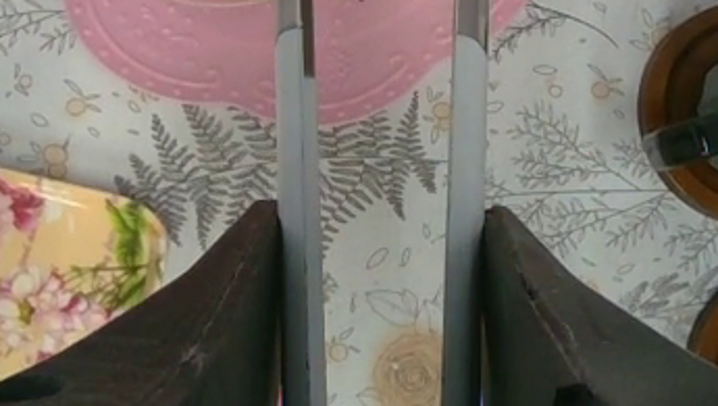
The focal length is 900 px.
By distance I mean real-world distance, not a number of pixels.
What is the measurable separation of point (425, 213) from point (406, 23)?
3.52 inches

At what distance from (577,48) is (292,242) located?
32.6 cm

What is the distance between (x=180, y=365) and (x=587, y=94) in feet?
1.234

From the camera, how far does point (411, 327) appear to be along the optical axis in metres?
0.422

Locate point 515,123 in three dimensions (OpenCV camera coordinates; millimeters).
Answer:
(75, -38, 429)

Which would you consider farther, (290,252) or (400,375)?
(400,375)

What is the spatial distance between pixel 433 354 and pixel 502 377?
310 millimetres

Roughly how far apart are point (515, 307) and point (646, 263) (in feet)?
1.133

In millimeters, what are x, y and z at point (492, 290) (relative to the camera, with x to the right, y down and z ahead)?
(18, 12, 124)

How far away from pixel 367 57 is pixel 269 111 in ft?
0.170

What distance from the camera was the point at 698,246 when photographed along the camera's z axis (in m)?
0.430

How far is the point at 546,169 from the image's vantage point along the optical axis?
428 mm

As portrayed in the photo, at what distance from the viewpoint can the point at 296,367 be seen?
0.448 ft

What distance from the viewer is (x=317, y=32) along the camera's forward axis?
42.2cm

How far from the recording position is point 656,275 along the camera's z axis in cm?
42.8

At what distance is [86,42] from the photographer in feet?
1.310

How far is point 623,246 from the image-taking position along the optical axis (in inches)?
16.85

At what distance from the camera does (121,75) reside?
0.395 metres

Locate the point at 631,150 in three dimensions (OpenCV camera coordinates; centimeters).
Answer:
(13.2, -2.5, 43.0)
